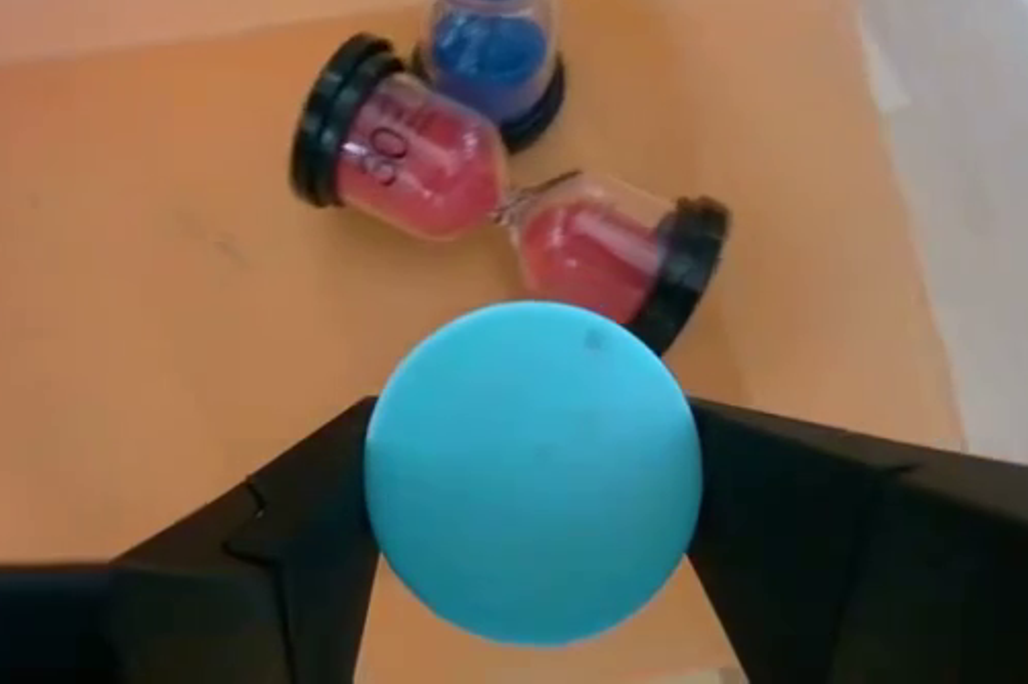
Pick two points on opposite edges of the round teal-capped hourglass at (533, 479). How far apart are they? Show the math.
Real size ≈ 4.3 cm
Edge pixels: (533, 304), (533, 646)
Size in pixels = 646 - 304 = 342 px
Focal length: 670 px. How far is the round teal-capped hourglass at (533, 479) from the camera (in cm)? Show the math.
Depth = focal length · real size / size in pixels = 670 · 4.3 / 342 = 8.4 cm
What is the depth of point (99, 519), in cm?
18.1
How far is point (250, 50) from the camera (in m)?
0.202
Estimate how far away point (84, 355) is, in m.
0.188
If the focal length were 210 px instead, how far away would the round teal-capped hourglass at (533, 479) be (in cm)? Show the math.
Depth = focal length · real size / size in pixels = 210 · 4.3 / 342 = 2.6 cm
